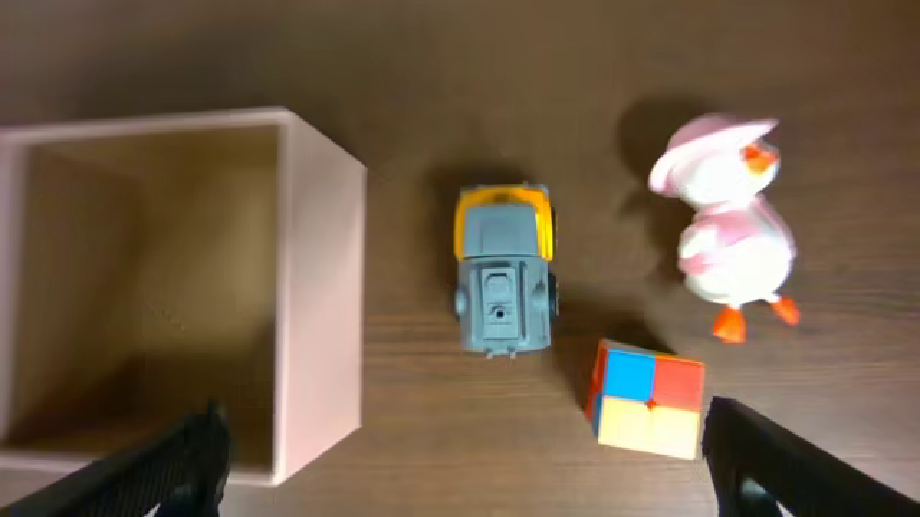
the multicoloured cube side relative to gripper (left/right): right
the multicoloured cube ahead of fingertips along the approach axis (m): 0.120
